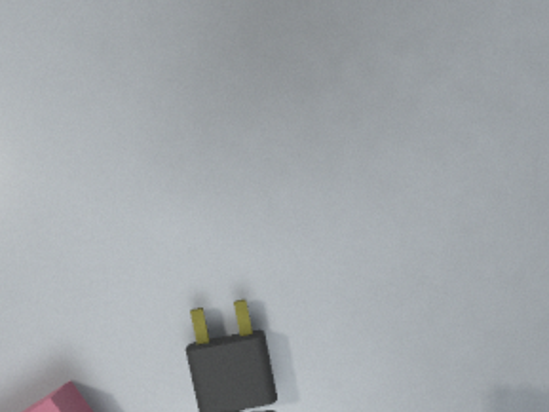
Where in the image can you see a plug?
(230, 367)

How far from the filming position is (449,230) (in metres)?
0.260

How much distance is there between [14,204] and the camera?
249mm

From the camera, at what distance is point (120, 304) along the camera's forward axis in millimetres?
249

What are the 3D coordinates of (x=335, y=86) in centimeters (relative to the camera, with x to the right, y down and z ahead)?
(2.8, -5.5, 26.0)

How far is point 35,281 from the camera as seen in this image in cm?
24.8

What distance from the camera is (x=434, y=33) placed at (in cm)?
26.4

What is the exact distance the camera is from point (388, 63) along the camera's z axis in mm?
262

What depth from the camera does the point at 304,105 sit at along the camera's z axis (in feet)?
0.850

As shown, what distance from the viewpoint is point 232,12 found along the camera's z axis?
25.9 cm
